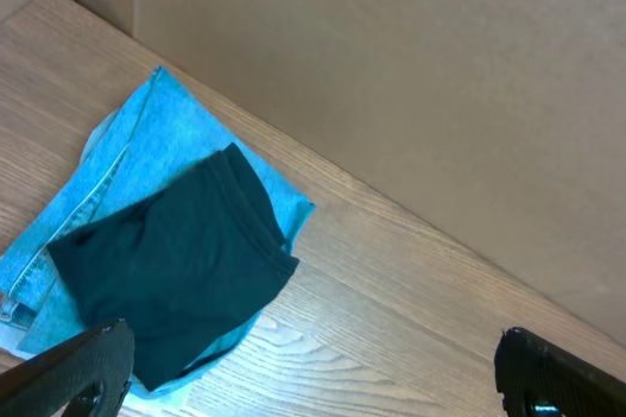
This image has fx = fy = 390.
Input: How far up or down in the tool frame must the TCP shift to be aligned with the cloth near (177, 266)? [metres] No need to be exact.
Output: down by 0.12
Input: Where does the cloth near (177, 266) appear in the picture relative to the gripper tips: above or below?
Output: above
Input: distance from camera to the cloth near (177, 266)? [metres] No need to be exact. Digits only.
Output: 0.33
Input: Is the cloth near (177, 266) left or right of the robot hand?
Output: left
